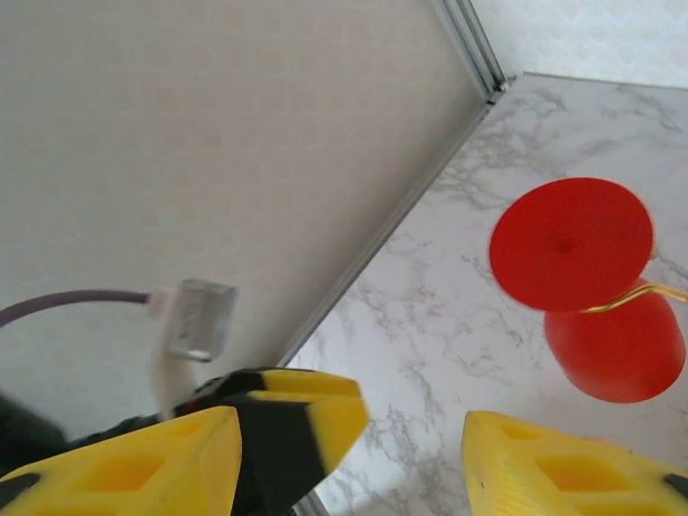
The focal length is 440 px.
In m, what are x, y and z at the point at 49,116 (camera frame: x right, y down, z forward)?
(-0.321, -0.155, 0.479)

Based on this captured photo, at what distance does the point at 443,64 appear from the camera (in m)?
0.754

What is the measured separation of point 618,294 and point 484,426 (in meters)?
0.146

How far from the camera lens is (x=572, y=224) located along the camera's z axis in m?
0.218

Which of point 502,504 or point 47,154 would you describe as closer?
point 502,504

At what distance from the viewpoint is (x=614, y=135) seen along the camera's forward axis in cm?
57.6

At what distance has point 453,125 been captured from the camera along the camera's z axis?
82.4 cm

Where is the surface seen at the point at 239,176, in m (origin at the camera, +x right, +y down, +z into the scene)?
(-0.150, -0.117, 0.630)

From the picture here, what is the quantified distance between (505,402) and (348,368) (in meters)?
0.236

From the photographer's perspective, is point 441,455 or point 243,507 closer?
point 243,507

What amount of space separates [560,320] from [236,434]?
245 mm

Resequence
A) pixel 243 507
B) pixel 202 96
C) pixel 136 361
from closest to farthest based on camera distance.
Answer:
pixel 243 507, pixel 202 96, pixel 136 361

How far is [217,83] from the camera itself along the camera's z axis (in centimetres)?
56.3

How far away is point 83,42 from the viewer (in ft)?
1.542

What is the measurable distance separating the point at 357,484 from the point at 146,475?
54.0cm

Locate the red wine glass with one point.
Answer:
(572,244)

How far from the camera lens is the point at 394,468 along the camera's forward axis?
20.85 inches

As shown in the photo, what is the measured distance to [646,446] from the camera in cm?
39.7
